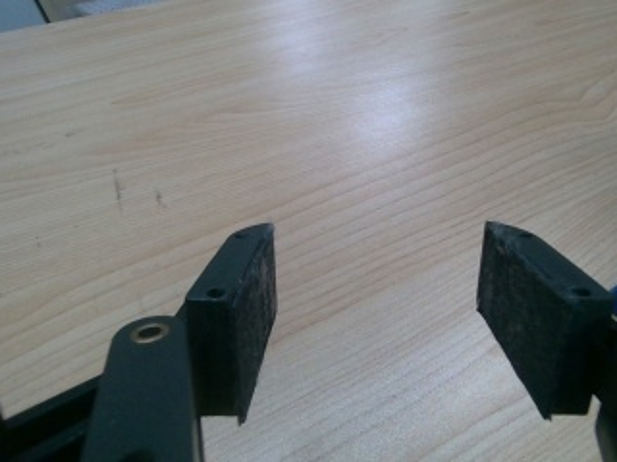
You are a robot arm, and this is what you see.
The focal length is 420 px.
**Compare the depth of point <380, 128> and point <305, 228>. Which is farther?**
Point <380, 128>

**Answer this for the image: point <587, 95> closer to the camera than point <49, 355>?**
No

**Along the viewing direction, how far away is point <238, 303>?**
Around 75 mm

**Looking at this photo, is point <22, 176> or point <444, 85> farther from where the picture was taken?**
Point <444, 85>

